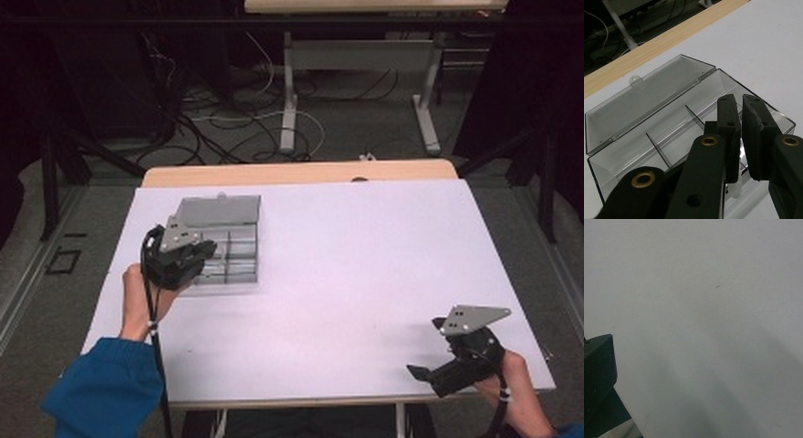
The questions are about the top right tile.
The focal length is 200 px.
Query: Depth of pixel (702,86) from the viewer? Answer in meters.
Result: 0.262
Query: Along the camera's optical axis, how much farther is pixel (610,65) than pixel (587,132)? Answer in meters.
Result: 0.159
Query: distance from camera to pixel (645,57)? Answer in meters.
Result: 0.417
